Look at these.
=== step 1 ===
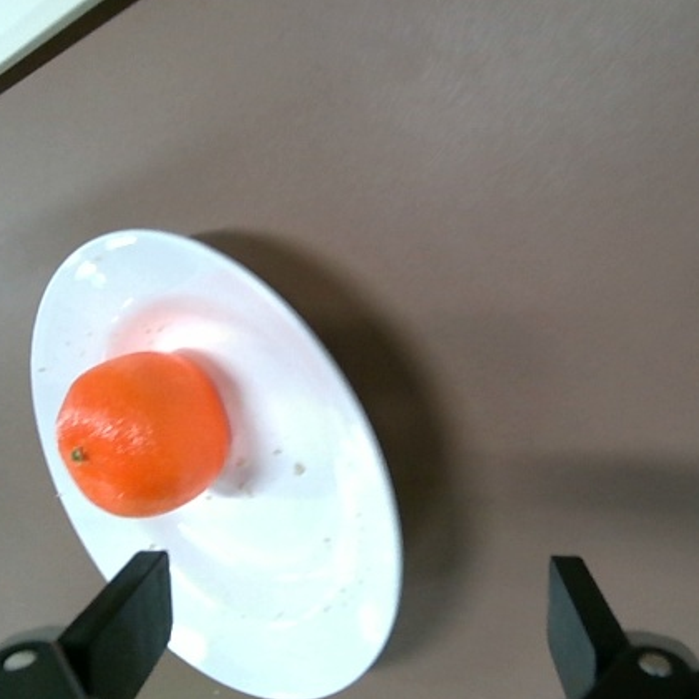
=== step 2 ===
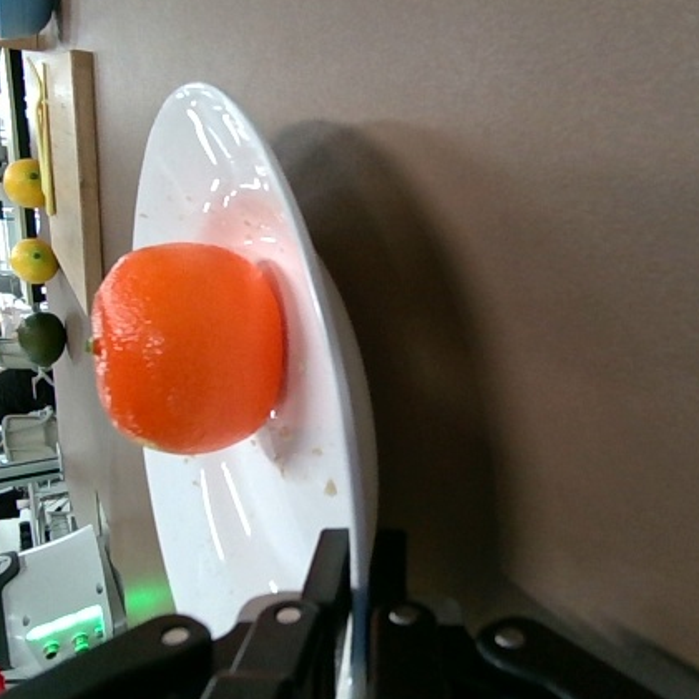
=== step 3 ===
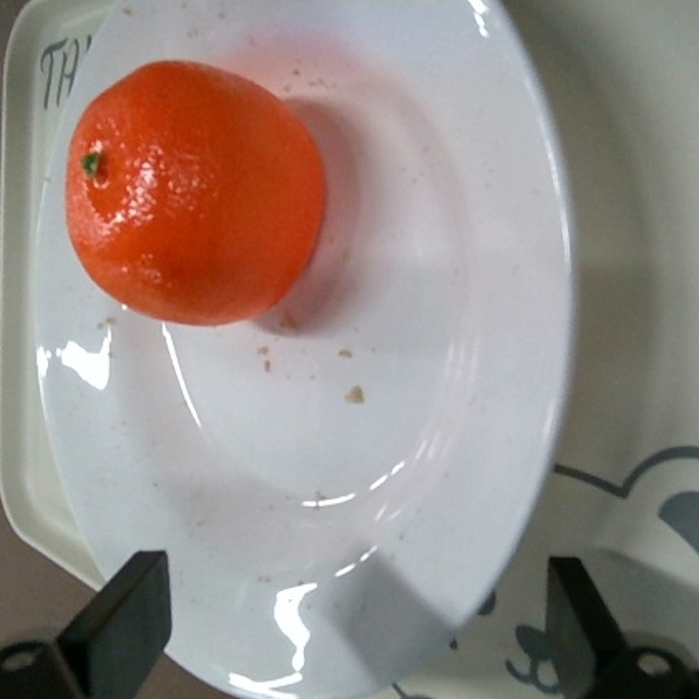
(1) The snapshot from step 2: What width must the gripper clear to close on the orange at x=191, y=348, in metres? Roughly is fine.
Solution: 0.06 metres
